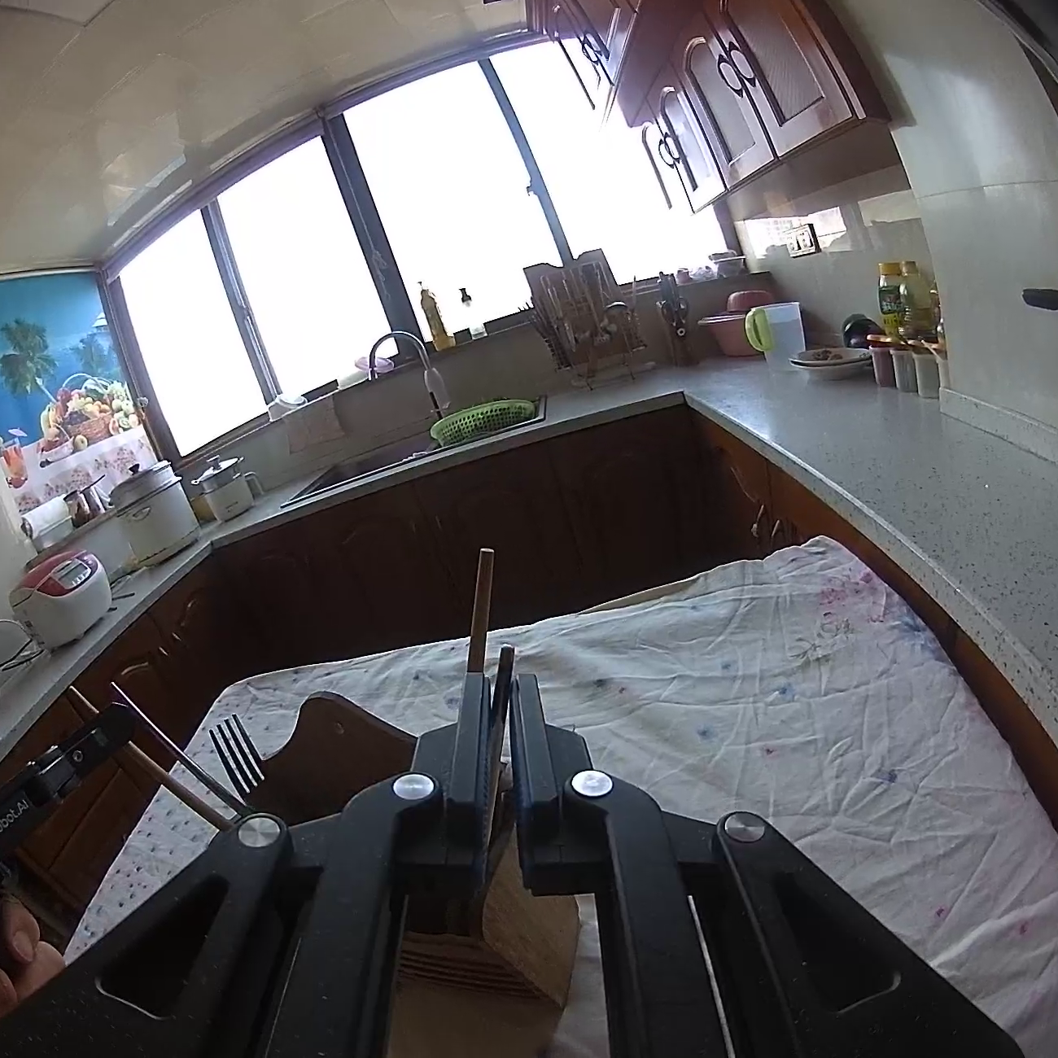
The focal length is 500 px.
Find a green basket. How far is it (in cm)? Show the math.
Position in the image: (479, 420)
Endpoints: (432, 436), (534, 403)
Span in the image = √((534 − 432)² + (436 − 403)²) = 107 px
Physical span ≈ 30.0 cm
Distance from the camera = focal length × physical span ÷ span in the image = 500 × 30.0 ÷ 107 = 140.2 cm
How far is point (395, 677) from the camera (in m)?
0.516
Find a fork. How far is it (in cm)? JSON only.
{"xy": [244, 754], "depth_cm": 22.5}
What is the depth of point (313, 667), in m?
0.586
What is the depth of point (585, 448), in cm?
120.5
